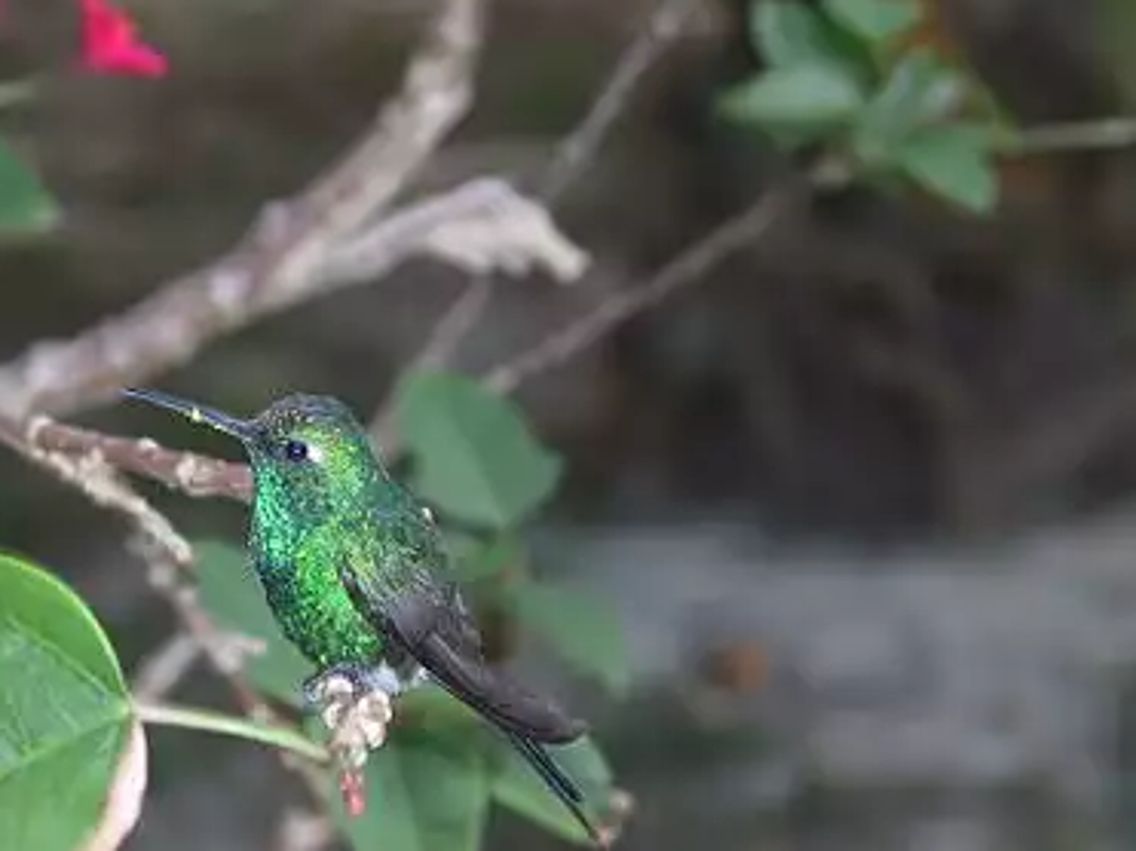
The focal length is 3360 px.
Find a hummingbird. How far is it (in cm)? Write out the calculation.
Position in the image: (372, 573)
Edges: (151, 390), (598, 843)
Size in pixels = √((598 - 151)² + (843 - 390)²) = 636 px
Real size ≈ 8.9 cm
Depth = focal length · real size / size in pixels = 3360 · 8.9 / 636 = 47.0 cm
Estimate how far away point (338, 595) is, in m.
0.468
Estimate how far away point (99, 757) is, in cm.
46.4
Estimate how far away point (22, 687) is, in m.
0.467
